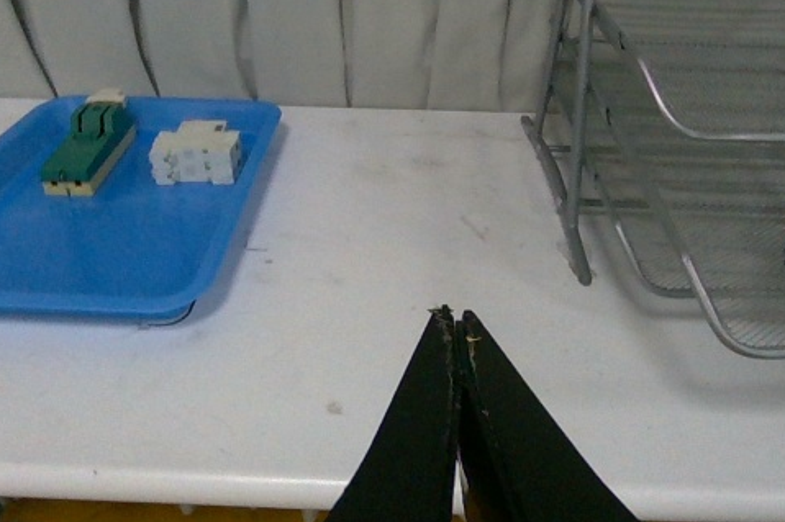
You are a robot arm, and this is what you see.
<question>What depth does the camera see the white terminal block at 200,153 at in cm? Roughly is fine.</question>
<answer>61 cm</answer>
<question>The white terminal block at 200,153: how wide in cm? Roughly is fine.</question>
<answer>9 cm</answer>
